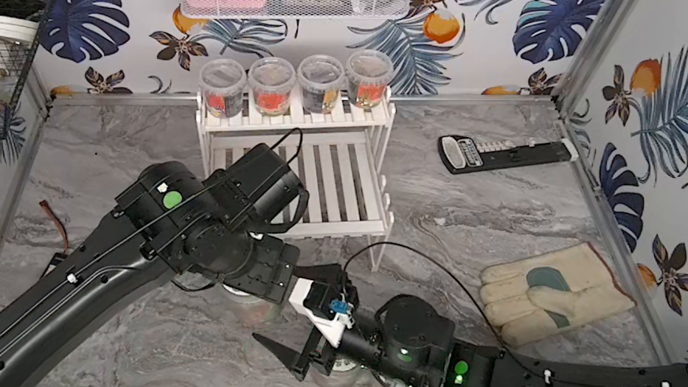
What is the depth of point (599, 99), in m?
1.159
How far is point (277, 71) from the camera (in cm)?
80.0
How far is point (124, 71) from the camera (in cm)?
123.6
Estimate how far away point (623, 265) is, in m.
1.018
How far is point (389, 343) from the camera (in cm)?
57.5
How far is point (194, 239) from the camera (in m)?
0.433
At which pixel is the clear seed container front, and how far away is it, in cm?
(271, 79), 79.4 cm
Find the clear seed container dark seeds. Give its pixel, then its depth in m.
(321, 75), 0.809 m
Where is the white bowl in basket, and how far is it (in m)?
(7, 27), 0.814 m
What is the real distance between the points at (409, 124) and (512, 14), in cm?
29.8
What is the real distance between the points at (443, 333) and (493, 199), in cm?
58.4
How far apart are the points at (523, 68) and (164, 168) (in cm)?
102.4
